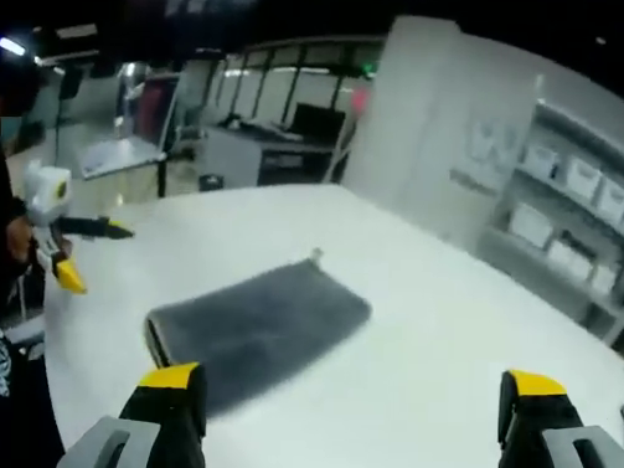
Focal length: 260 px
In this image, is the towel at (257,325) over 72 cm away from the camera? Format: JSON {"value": false}
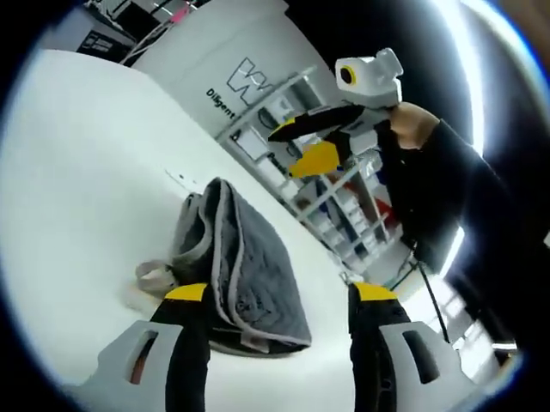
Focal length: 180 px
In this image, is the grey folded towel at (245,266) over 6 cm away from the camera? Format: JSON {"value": true}
